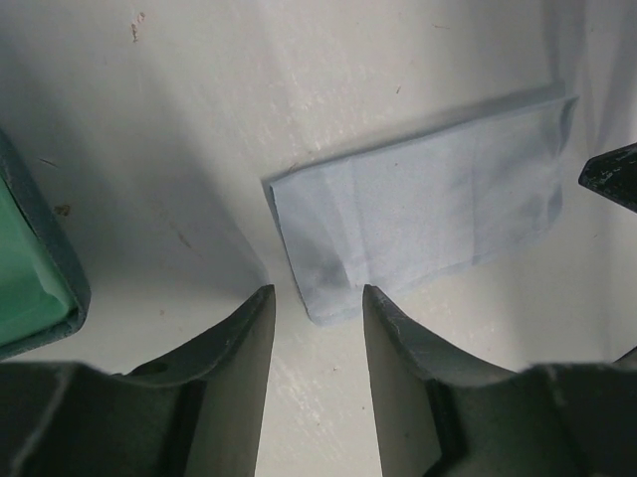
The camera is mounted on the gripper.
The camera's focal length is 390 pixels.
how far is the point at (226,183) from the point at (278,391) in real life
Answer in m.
roughly 0.095 m
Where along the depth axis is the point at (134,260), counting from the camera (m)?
I'd estimate 0.130 m.
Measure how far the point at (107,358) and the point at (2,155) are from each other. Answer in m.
About 0.074 m apart.
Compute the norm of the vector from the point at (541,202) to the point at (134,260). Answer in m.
Straight line: 0.184 m.
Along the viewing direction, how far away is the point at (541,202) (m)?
It's about 0.191 m away.
